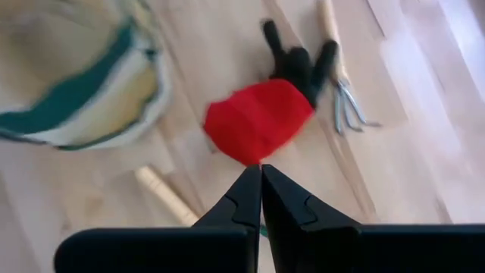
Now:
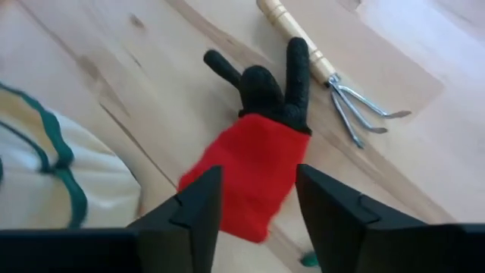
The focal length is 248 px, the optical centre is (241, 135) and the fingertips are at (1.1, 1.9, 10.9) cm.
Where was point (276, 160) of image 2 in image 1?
[289, 117]
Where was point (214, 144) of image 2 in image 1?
[244, 91]
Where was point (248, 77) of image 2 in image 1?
[293, 54]
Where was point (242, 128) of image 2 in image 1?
[272, 87]
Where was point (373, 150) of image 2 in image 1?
[346, 142]
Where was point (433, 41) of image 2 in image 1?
[415, 87]
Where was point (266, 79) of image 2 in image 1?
[303, 59]
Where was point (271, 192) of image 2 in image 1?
[276, 138]
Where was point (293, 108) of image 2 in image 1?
[313, 88]
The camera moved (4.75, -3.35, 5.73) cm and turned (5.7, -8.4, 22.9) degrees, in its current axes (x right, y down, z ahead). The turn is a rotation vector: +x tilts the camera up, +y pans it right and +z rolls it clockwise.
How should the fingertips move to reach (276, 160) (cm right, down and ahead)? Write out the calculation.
Same point in image 1: (289, 117)
Lens distortion: small
With the camera's turn undone = (289, 117) rotated by (-5.7, 8.4, -22.9) degrees = (320, 116)
Parallax in x = 320 - 276 = 44 px
Pixels from centre = 320 - 241 = 79 px
Depth = (focal length × move right - pixels from centre × move ahead) / parallax = (248 × 4.75 - 79 × 5.73) / 44 = (1178 - 452.67) / 44 = 725.33 / 44 = 16.5 cm
Right of the camera = (x - centre x) × depth / focal length = (276 - 241) × 16.5 / 248 = 2.3 cm
Down from the camera = (y - centre y) × depth / focal length = (160 - 135) × 16.5 / 248 = 1.7 cm
Offset = (right, down, depth) - fingertips = (2.3, 1.7, 16.5) - (1.1, 1.9, 10.9) = (1.2, -0.2, 5.6) cm
Is that point where the fingertips would close? no
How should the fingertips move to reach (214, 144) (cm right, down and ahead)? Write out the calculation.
Same point in image 1: (244, 91)
Lens distortion: small
With the camera's turn undone = (244, 91) rotated by (-5.7, 8.4, -22.9) degrees = (267, 110)
Parallax in x = 267 - 214 = 53 px
Pixels from centre = 267 - 241 = 26 px
Depth = (focal length × move right - pixels from centre × move ahead) / parallax = (248 × 4.75 - 26 × 5.73) / 53 = (1178 - 148.98) / 53 = 1029.02 / 53 = 19.4 cm
Right of the camera = (x - centre x) × depth / focal length = (214 - 241) × 19.4 / 248 = -2.1 cm
Down from the camera = (y - centre y) × depth / focal length = (144 - 135) × 19.4 / 248 = 0.7 cm
Offset = (right, down, depth) - fingertips = (-2.1, 0.7, 19.4) - (1.1, 1.9, 10.9) = (-3.2, -1.2, 8.5) cm
Is that point where the fingertips would close? no
